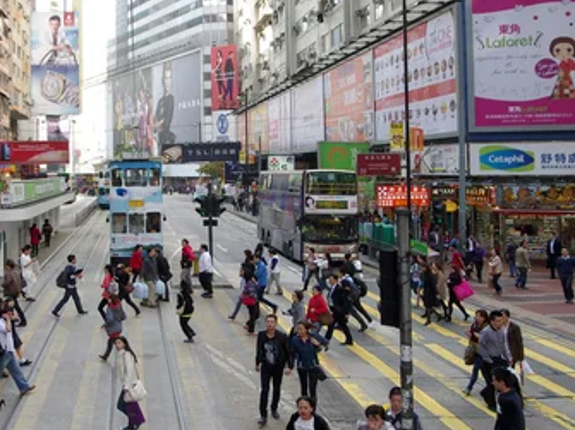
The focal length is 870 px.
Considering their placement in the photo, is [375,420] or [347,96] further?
[347,96]

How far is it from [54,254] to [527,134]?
21.3 meters

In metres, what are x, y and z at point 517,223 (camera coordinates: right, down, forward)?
(9.72, 0.39, 37.88)

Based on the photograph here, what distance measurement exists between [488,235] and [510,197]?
7.32 ft

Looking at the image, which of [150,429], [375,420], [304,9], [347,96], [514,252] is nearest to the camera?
[375,420]

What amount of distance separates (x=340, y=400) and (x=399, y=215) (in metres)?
5.54

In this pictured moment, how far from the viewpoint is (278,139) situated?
73.9 metres

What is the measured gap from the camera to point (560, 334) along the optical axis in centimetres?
2034

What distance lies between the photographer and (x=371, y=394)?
14.4m

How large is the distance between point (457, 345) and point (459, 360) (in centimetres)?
156

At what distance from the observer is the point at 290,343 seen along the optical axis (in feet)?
41.3

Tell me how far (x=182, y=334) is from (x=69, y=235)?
33.9m

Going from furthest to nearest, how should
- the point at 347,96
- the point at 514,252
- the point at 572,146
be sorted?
the point at 347,96
the point at 572,146
the point at 514,252

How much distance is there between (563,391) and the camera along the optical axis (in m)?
15.0

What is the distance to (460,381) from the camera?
15459mm

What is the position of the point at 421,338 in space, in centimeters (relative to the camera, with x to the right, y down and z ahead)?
(295, 274, 1939)

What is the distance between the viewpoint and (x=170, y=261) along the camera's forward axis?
118ft

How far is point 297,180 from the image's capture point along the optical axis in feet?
110

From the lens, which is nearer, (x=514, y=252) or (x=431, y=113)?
(x=514, y=252)

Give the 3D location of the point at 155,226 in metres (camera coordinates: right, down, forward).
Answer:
(-4.89, 0.44, 31.84)

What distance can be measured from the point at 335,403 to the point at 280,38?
70.0 metres

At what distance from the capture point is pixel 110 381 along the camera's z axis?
14886 millimetres
